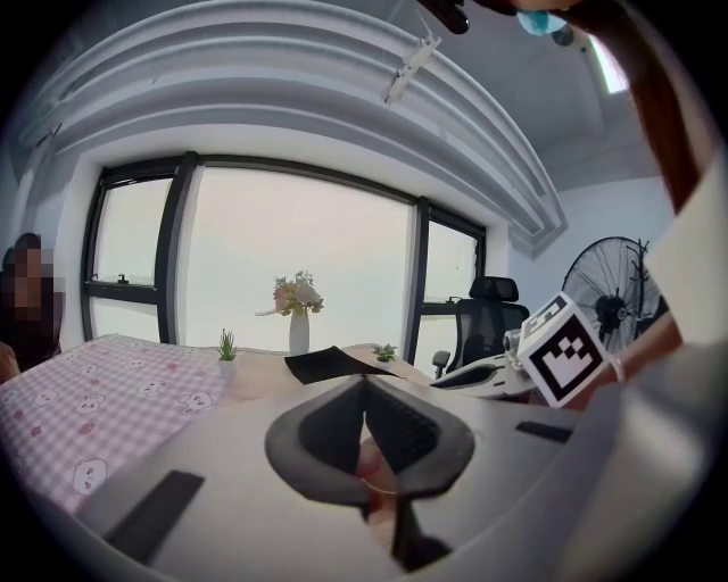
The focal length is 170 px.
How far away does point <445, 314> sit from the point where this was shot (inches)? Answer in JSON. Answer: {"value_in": 57.7}
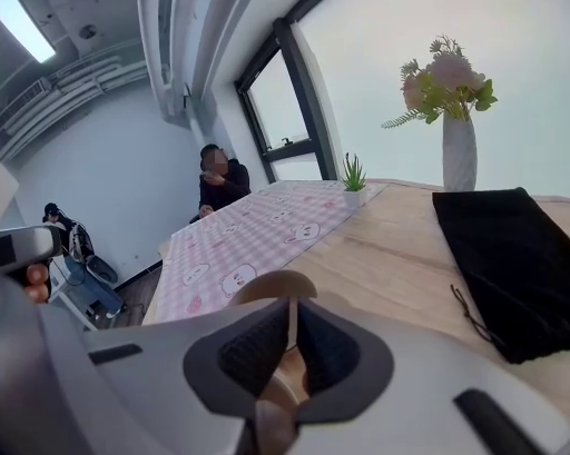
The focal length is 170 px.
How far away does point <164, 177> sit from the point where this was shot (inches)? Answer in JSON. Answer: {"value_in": 85.1}
